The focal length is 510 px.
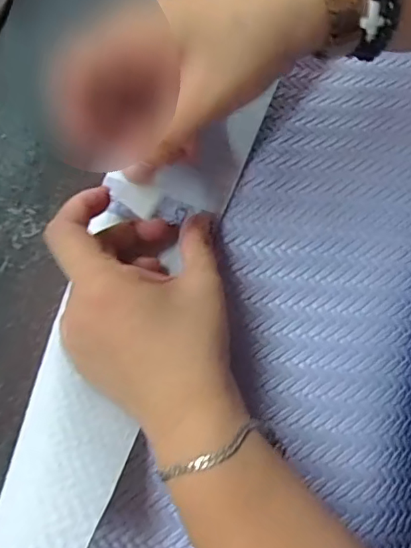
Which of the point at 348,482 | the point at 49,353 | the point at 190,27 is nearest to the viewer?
the point at 190,27

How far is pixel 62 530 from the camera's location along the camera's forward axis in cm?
25.0

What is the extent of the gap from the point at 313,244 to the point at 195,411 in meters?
0.12

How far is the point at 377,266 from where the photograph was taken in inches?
11.85

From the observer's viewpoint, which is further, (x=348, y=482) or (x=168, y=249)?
(x=168, y=249)

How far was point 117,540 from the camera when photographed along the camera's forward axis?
28.6cm

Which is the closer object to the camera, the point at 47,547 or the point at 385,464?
the point at 47,547

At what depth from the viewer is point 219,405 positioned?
0.25 m

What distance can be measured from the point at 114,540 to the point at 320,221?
0.21m

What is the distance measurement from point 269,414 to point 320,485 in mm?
46

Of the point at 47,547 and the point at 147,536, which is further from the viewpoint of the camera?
the point at 147,536

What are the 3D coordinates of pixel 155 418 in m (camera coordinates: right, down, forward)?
(-0.022, 0.070, 0.255)

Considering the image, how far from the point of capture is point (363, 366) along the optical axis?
0.29 m

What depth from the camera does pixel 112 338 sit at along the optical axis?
26.0 cm

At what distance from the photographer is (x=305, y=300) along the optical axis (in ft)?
0.99

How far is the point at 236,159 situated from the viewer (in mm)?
326

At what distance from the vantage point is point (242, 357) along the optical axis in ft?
0.98

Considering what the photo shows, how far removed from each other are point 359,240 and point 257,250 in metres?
0.06

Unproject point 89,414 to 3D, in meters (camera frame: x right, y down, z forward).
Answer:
(-0.059, 0.075, 0.288)

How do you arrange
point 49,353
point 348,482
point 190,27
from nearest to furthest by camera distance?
1. point 190,27
2. point 348,482
3. point 49,353

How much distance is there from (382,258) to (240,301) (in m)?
0.09

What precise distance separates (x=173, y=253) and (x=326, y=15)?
0.521ft

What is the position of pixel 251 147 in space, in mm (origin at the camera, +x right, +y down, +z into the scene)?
(31, -81, 328)
